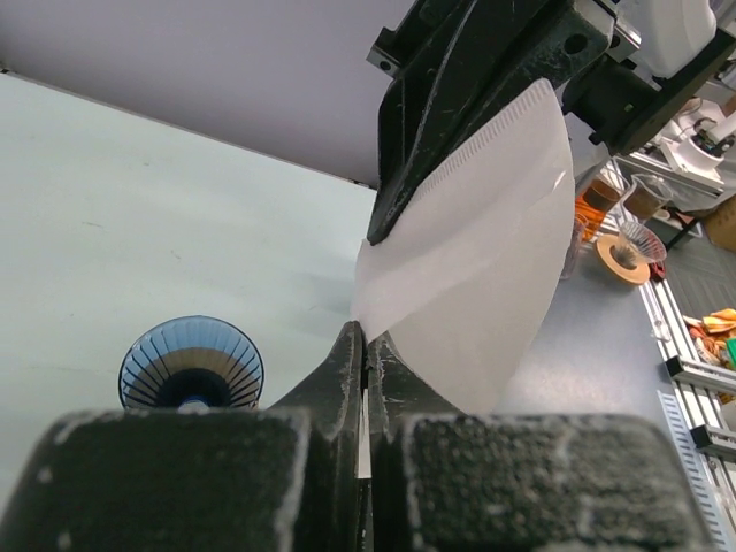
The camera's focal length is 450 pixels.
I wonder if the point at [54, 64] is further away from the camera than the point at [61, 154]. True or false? true
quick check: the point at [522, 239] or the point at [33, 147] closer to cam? the point at [522, 239]
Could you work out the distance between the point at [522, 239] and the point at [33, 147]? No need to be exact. 0.75 metres
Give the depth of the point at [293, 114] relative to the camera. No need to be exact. 0.78 metres
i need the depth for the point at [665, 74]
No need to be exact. 0.40 metres
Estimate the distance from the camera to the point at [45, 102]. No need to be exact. 0.69 metres
